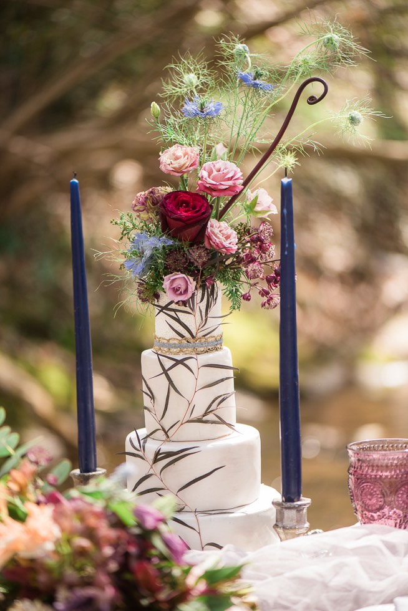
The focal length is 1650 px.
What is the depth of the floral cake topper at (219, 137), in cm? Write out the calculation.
Endpoints: (332, 23), (233, 309)
Actual size: about 34.1 cm
Apparent size = sqrt((332 - 233)^2 + (309 - 23)^2) = 303 px
Distance from the camera = focal length * actual size / apparent size = 1650 * 34.1 / 303 = 185.7 cm
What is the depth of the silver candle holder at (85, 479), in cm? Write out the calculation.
Endpoints: (71, 477), (106, 471)
Actual size: about 4.1 cm
Apparent size = sqrt((106 - 71)^2 + (477 - 471)^2) = 36 px
Distance from the camera = focal length * actual size / apparent size = 1650 * 4.1 / 36 = 187.9 cm
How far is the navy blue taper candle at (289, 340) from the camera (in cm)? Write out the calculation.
Endpoints: (291, 179), (289, 502)
Actual size: about 34.7 cm
Apparent size = sqrt((291 - 289)^2 + (502 - 179)^2) = 323 px
Distance from the camera = focal length * actual size / apparent size = 1650 * 34.7 / 323 = 177.3 cm
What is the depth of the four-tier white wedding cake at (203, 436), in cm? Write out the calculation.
Endpoints: (163, 294), (238, 550)
Actual size: about 30.1 cm
Apparent size = sqrt((238 - 163)^2 + (550 - 294)^2) = 267 px
Distance from the camera = focal length * actual size / apparent size = 1650 * 30.1 / 267 = 186.0 cm
